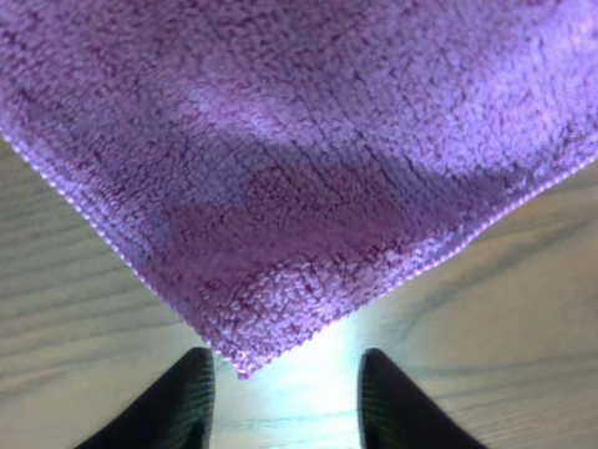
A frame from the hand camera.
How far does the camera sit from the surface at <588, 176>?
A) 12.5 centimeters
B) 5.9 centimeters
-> A)
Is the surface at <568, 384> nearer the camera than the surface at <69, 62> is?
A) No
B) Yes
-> A)
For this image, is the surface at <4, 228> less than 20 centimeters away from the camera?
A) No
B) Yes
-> B)
